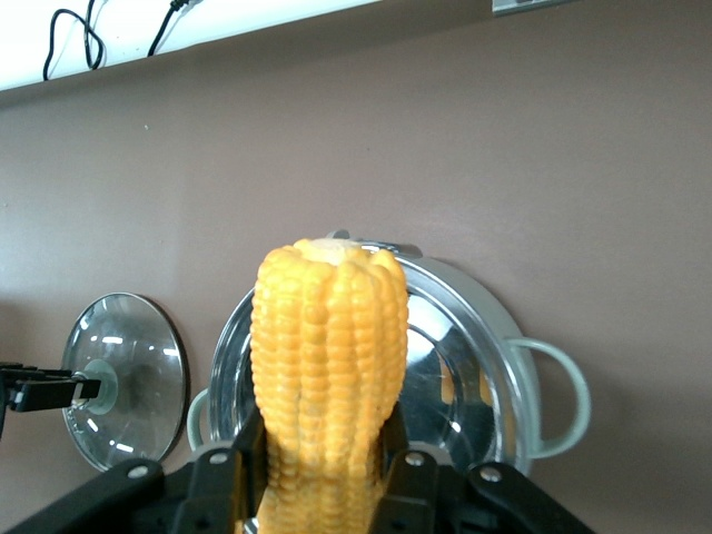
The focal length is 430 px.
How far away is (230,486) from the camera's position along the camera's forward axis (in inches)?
4.09

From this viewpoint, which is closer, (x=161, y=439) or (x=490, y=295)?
(x=490, y=295)

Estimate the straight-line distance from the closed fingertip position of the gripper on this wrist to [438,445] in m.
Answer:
0.214

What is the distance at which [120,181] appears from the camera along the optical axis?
1.985 feet

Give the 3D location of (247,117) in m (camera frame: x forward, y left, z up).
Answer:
(0.519, 0.135, 0.183)

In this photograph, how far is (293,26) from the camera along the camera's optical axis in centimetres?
50.1

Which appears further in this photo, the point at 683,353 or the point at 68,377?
the point at 68,377

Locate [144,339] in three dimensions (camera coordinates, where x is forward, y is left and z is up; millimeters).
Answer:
(556, 279, -92)

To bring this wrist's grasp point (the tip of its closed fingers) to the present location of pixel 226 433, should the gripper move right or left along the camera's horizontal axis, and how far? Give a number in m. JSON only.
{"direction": "left", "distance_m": 0.097}

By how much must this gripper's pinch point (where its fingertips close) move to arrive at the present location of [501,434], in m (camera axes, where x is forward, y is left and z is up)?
(0.098, -0.098, -0.041)

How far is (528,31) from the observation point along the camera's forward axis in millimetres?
393

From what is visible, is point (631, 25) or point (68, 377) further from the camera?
point (68, 377)

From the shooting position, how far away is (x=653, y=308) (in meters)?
0.341

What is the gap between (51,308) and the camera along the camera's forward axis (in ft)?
2.136

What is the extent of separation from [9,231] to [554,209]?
2.701ft

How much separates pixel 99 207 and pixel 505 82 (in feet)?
1.855

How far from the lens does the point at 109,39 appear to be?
625 mm

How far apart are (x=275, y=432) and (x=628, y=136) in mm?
373

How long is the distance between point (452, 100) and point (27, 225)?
0.691 meters

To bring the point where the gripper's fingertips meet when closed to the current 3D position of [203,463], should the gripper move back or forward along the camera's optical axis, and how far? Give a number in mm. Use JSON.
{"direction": "back", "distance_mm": 49}

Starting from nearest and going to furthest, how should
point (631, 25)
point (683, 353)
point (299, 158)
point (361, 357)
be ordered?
point (361, 357) → point (683, 353) → point (631, 25) → point (299, 158)

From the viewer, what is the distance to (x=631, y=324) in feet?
1.137

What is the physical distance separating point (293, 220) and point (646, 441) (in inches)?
15.17

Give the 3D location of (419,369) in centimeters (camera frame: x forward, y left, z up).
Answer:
(36.1, -5.1, -8.5)

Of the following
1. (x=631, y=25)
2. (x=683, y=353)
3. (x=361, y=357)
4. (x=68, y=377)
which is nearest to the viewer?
(x=361, y=357)

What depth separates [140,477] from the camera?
0.106 m

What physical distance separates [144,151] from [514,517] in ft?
2.080
